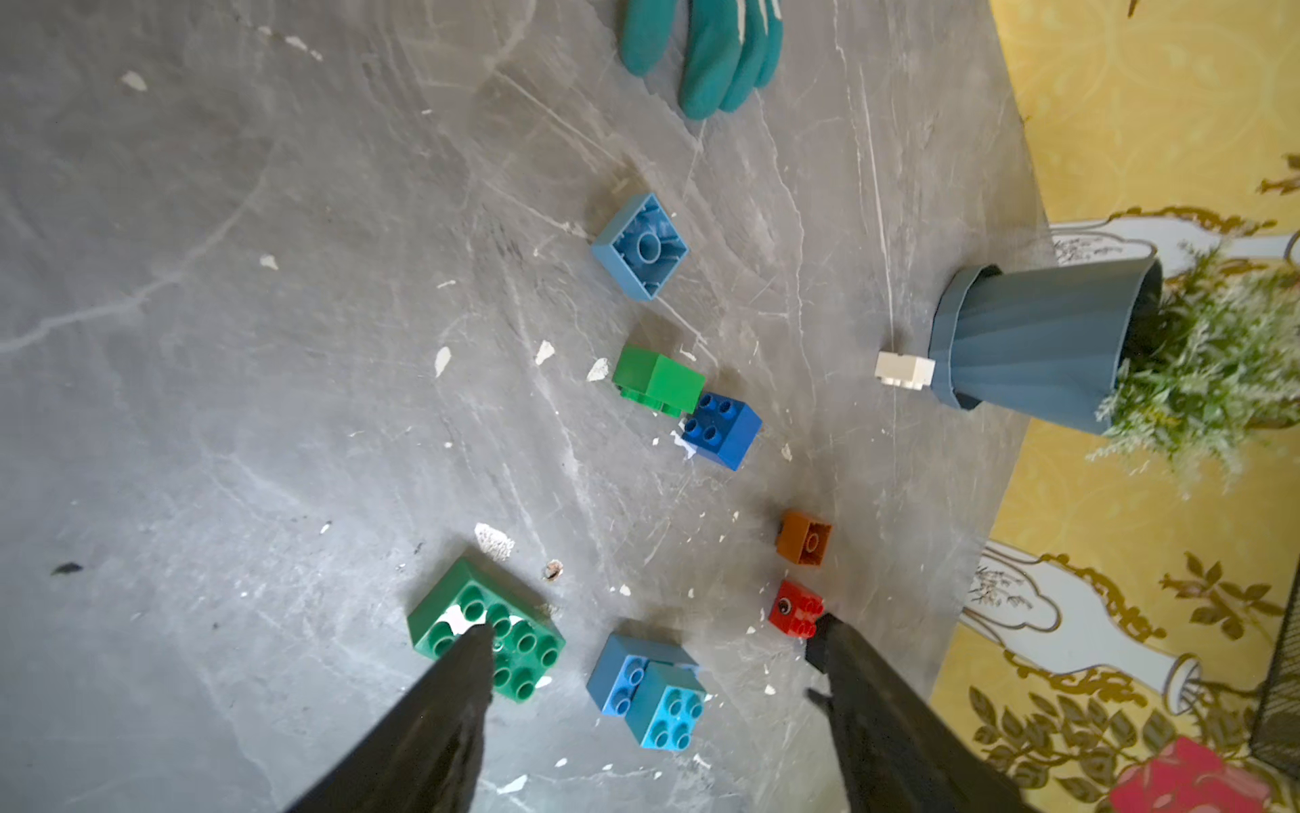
Prompt: If this photo were turned upside down, which would then appear higher in it: the blue square brick @ (665, 709) or the green brick @ (657, 382)? Answer in JSON.
Response: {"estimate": "the blue square brick"}

Prompt: If rows were numbered upward starting from the bottom edge, which of the light blue lego brick @ (638, 246) or the green brick @ (657, 382) would be in a higher-numbered row? Answer in JSON.
Response: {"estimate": "the light blue lego brick"}

Prompt: Scanning upward from the bottom edge of the image, which of the blue square brick @ (665, 709) or the light blue lego brick @ (638, 246) do you hit last? Answer in JSON.
Response: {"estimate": "the light blue lego brick"}

